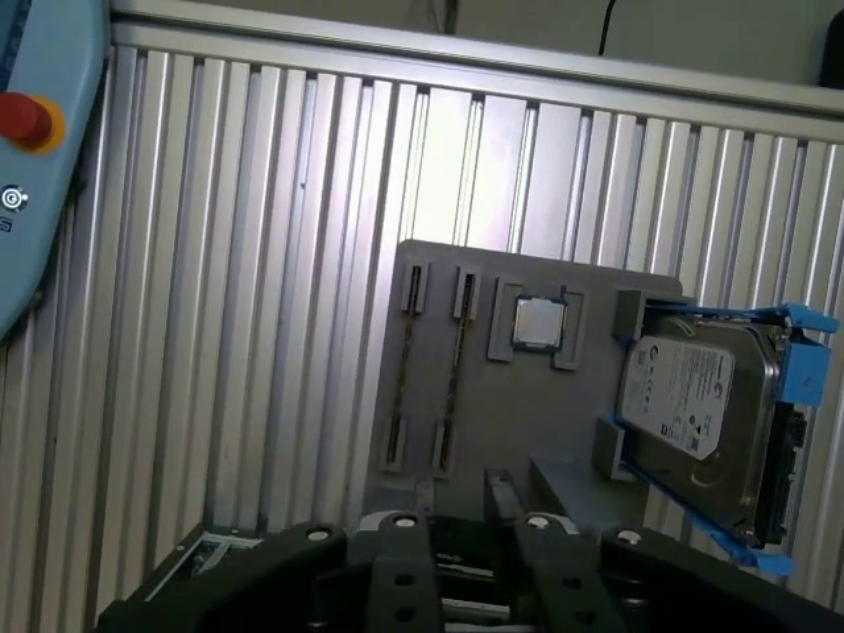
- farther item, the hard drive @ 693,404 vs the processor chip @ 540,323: processor chip
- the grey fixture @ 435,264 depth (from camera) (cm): 36.4
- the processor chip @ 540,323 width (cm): 3.4
